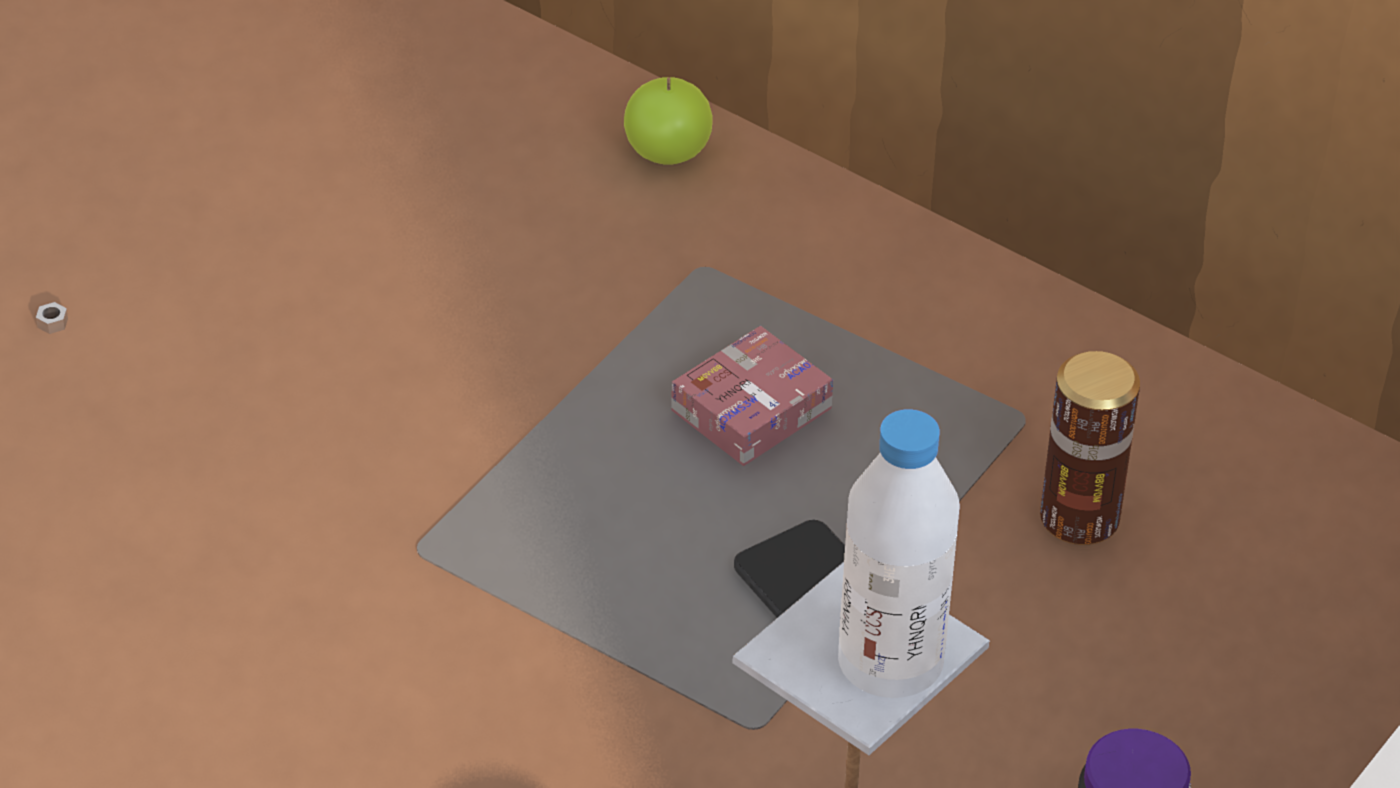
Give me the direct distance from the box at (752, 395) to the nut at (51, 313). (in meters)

0.50m

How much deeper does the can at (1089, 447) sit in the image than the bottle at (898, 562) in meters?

Something like 0.43m.

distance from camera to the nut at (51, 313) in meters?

I'd estimate 2.41m.

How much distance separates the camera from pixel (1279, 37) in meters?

Maybe 2.43m.

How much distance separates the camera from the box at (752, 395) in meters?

2.32m.

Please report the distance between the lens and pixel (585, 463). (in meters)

Its depth is about 2.31m.

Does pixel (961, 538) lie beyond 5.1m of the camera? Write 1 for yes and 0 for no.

0

